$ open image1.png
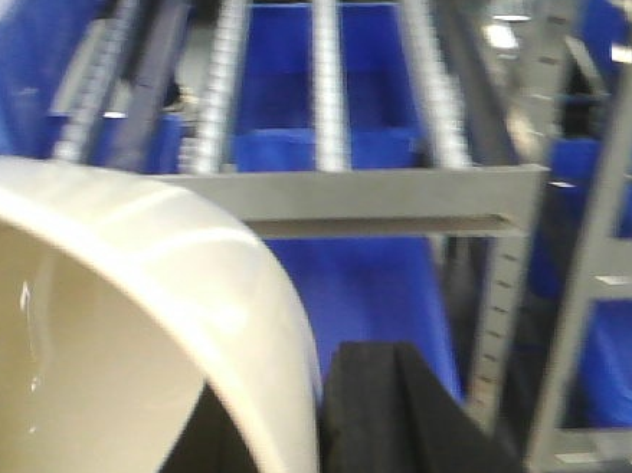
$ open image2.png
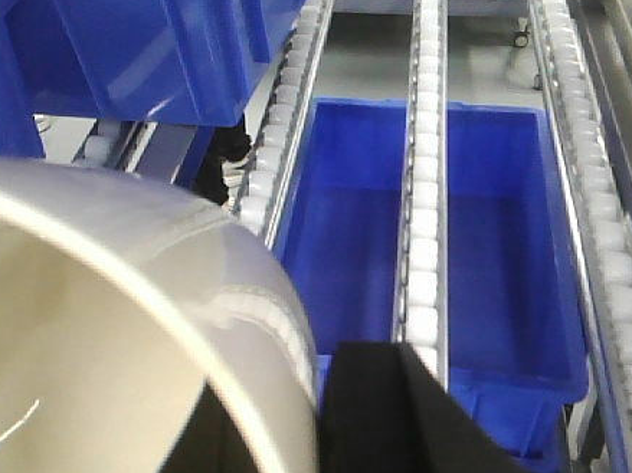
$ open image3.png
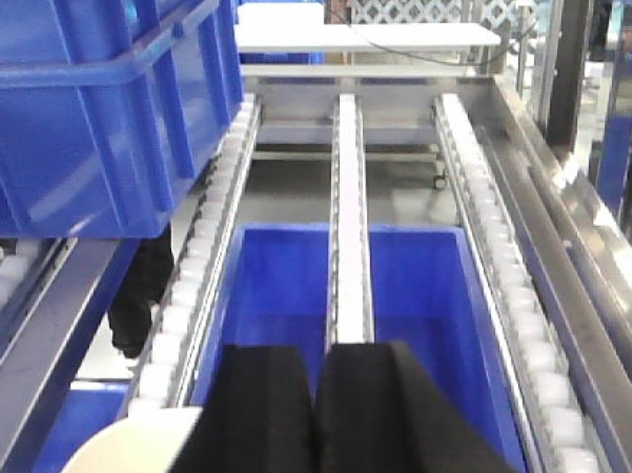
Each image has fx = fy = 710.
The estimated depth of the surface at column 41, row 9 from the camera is 0.538 m.
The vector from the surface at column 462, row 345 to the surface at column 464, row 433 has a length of 0.920 m.
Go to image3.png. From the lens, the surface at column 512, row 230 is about 0.711 m away.
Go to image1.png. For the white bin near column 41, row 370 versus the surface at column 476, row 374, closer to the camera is the white bin near column 41, row 370.
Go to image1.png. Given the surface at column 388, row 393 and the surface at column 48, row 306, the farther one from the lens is the surface at column 48, row 306.
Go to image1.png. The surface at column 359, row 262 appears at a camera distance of 1.287 m.
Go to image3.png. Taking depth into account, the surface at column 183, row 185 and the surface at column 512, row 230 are 0.327 m apart.
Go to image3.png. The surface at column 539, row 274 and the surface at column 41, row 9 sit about 0.472 m from each other.
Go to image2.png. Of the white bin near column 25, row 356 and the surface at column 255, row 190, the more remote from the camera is the surface at column 255, row 190.
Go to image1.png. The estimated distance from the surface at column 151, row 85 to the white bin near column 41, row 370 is 0.836 m.
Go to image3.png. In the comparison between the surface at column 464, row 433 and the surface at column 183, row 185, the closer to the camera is the surface at column 464, row 433.
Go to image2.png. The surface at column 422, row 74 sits 0.756 m from the camera.
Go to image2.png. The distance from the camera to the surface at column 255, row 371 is 0.085 m.
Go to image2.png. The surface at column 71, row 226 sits 0.080 m from the camera.
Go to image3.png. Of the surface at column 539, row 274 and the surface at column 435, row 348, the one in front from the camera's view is the surface at column 539, row 274.
